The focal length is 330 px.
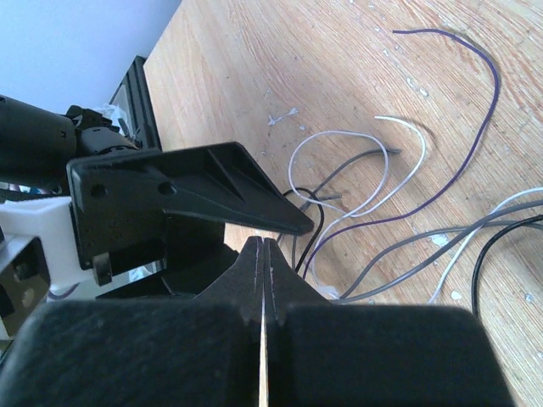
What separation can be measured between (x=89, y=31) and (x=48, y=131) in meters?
0.561

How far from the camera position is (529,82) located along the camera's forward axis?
195 mm

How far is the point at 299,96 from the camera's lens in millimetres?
328

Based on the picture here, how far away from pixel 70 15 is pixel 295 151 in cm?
58.4

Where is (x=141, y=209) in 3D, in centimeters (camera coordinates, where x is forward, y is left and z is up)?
(17.5, 7.0, -0.2)

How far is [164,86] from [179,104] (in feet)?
0.290

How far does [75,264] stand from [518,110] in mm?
266

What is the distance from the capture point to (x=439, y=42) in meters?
0.238

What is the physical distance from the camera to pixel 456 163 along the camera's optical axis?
214 mm

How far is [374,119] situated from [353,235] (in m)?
0.093

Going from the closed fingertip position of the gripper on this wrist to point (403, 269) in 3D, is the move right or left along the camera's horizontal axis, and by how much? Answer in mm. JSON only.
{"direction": "right", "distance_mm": 93}

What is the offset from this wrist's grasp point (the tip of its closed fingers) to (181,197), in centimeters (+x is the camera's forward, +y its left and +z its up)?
(2.8, 4.3, 2.2)

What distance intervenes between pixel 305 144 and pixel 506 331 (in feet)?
0.671

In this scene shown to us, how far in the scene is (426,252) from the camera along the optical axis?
0.215 metres

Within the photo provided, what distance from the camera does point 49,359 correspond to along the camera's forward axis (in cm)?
3.0

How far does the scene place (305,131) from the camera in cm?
31.3

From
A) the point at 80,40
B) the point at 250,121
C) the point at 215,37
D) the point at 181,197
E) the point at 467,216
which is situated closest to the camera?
the point at 181,197

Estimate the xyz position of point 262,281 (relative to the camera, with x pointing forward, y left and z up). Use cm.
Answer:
(9.3, 0.3, -2.1)

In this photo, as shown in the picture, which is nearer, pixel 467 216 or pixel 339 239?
pixel 467 216

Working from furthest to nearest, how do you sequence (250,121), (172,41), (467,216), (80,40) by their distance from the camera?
(80,40)
(172,41)
(250,121)
(467,216)

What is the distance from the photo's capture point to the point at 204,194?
0.180 metres

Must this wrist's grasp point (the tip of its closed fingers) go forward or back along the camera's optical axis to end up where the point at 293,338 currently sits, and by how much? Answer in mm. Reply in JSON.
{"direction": "back", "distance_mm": 118}

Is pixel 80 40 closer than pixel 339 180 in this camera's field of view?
No

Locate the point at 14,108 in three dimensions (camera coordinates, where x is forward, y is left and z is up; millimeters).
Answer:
(203, 159, 60)

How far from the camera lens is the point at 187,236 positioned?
22.6 cm

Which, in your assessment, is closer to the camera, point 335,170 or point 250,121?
point 335,170

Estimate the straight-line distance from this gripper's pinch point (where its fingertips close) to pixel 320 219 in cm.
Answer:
13.7
